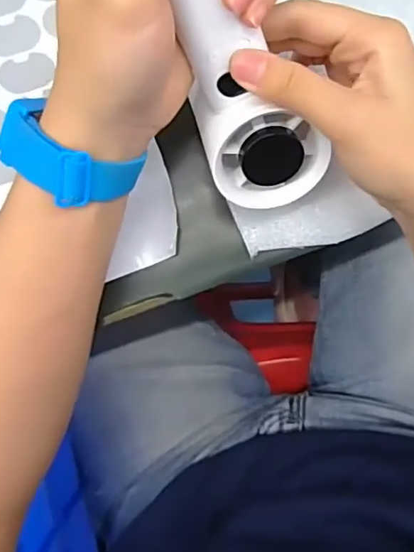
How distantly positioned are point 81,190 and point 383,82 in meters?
0.13

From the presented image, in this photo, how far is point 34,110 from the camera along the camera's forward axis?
0.774ft

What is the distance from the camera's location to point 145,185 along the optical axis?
0.31 metres

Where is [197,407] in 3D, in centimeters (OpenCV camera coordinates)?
(-0.3, 10.5, 49.4)

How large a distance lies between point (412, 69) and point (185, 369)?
0.35 metres

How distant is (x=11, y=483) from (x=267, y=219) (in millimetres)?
174

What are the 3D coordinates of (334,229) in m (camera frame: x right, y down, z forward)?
(0.073, -0.027, 0.307)

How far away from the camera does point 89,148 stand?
0.732ft

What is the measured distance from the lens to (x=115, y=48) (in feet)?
0.62

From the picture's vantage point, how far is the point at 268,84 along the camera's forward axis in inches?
8.53

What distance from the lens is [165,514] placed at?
44.6 cm

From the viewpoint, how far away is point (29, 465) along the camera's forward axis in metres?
0.30

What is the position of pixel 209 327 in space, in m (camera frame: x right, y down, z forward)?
(0.008, 0.047, 0.566)

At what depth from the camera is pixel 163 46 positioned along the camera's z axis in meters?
0.20

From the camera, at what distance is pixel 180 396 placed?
0.50 metres

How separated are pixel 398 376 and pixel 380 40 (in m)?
0.33
